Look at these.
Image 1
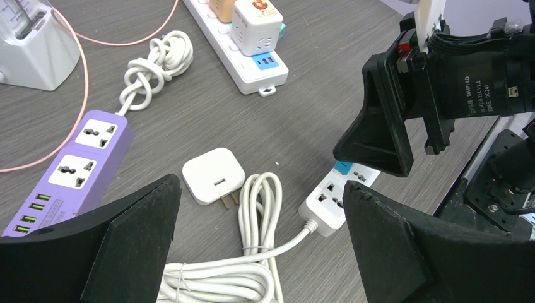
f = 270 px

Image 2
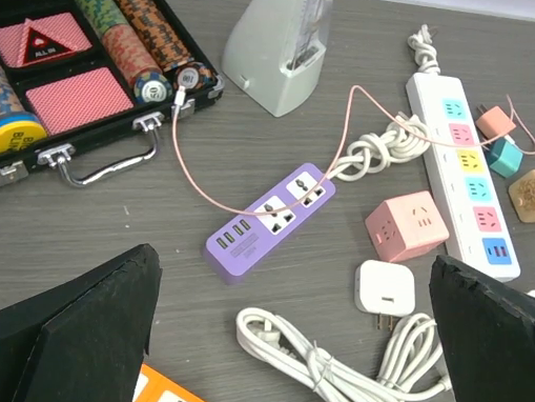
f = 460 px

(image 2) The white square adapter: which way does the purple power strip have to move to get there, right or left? right
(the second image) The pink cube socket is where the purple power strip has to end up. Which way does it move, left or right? right
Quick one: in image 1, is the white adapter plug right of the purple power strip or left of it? right
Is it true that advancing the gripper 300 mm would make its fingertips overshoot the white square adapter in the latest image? Yes
